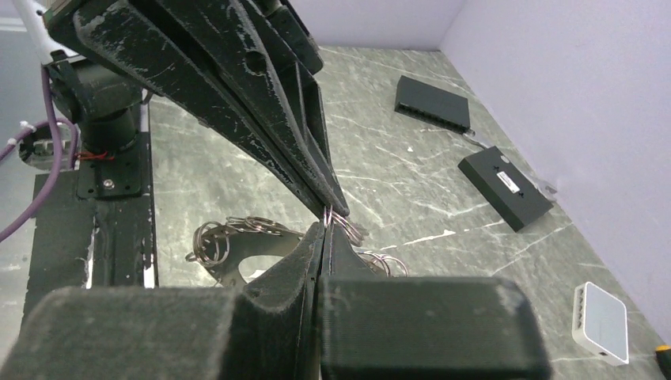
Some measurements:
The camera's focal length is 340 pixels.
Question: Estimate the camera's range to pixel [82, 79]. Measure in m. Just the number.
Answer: 0.363

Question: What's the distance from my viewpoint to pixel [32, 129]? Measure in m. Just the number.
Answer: 0.460

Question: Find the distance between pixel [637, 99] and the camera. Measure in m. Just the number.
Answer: 0.546

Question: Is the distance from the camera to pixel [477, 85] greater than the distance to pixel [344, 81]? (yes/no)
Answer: yes

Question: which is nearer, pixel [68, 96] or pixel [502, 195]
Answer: pixel [68, 96]

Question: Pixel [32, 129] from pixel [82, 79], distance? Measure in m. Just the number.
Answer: 0.176

